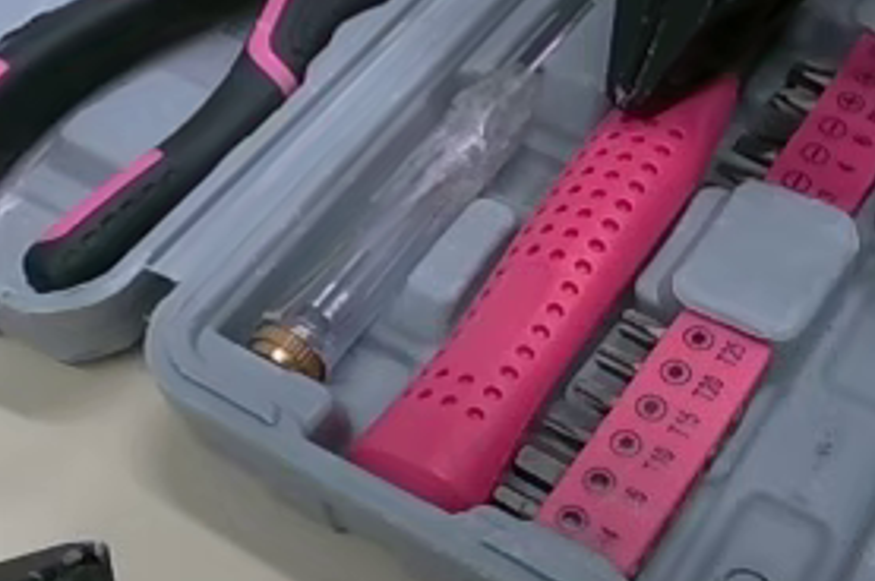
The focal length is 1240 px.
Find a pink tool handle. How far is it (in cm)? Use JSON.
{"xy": [443, 443], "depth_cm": 17.7}
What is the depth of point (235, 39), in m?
0.244
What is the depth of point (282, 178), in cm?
21.1
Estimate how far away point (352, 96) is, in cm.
22.2
